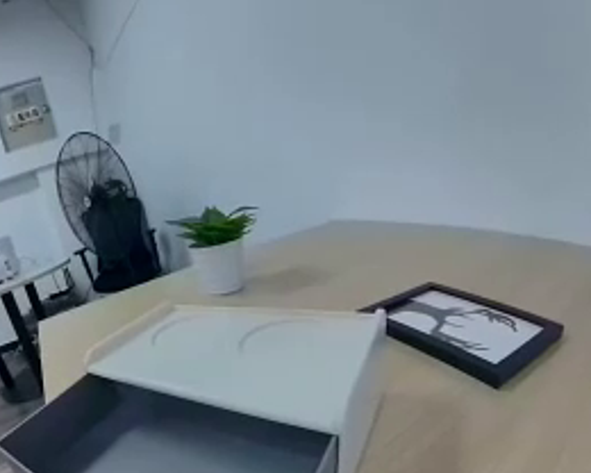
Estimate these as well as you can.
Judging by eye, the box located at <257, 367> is 24.5 cm from the camera.
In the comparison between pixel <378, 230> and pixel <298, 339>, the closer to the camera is pixel <298, 339>.
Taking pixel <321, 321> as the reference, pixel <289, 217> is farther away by 117.1 cm.
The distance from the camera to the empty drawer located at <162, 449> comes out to 22.7 cm.
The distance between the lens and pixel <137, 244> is 239.1 cm.
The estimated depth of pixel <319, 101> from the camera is 121.7 cm.
